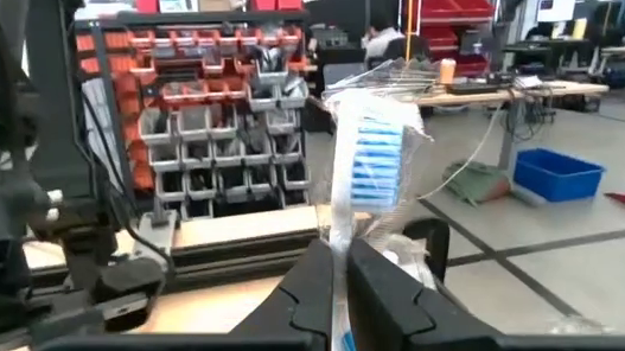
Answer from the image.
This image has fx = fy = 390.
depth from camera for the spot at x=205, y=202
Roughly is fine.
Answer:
204 centimeters
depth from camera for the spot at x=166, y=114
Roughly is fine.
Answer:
196 centimeters
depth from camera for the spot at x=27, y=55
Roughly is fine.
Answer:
37 centimeters
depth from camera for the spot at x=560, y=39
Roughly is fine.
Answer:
431 centimeters
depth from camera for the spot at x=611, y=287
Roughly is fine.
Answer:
176 centimeters
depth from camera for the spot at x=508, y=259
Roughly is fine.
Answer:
198 centimeters
